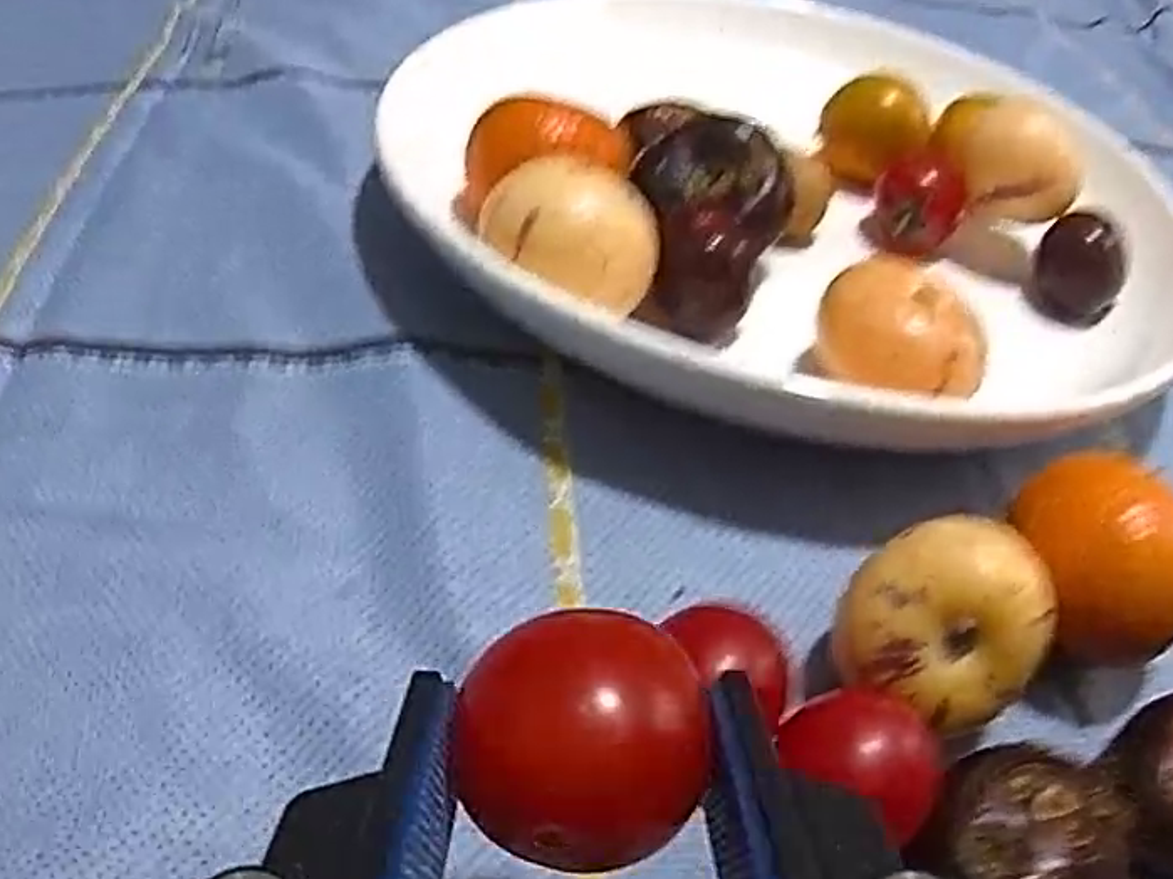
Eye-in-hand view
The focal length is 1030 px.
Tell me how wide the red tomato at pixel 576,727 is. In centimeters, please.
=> 2.9 cm.
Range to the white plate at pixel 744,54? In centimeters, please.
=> 38.2 cm.
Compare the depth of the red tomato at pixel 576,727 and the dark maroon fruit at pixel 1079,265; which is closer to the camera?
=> The red tomato.
